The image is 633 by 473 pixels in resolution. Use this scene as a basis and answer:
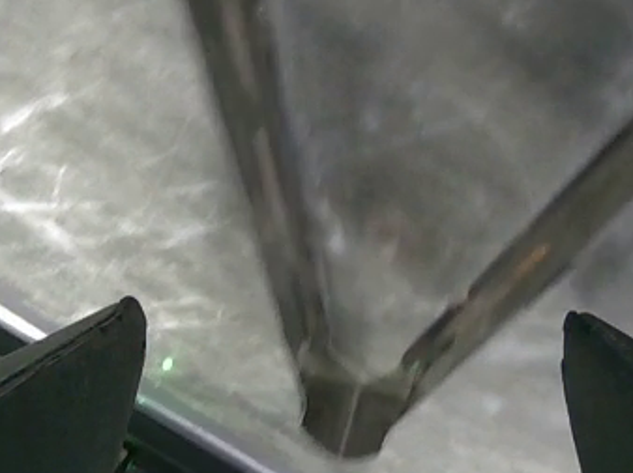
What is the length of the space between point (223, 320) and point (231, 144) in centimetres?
6.8

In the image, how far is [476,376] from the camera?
0.597 feet

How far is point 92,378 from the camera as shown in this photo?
0.416ft

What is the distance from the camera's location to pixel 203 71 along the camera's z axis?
0.141 meters

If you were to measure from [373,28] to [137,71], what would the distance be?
0.052 m

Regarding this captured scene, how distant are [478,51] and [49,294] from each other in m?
0.165

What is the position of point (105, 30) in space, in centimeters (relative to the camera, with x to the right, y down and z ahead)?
(-4.0, -3.9, 14.2)

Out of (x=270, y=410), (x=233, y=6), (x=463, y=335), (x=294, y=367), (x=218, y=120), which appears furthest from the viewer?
(x=270, y=410)

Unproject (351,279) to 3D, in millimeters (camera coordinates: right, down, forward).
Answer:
(8, 10, 171)

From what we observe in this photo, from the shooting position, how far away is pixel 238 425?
254 millimetres

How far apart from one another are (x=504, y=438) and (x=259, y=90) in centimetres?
12.1

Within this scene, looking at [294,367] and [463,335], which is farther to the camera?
[294,367]

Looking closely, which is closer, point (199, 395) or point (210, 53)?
point (210, 53)

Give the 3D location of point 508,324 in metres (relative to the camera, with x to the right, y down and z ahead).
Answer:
(0.043, 0.020, 0.162)

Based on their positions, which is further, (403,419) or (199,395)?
(199,395)

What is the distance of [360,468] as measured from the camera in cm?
24.5

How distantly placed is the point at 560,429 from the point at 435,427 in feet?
0.121

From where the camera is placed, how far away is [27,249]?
0.216 metres

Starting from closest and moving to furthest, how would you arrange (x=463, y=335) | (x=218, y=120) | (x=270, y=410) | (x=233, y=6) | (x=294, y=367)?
(x=233, y=6) → (x=218, y=120) → (x=463, y=335) → (x=294, y=367) → (x=270, y=410)

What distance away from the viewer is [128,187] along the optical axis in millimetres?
176

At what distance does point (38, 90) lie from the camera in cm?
16.2

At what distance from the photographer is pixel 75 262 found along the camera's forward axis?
212mm
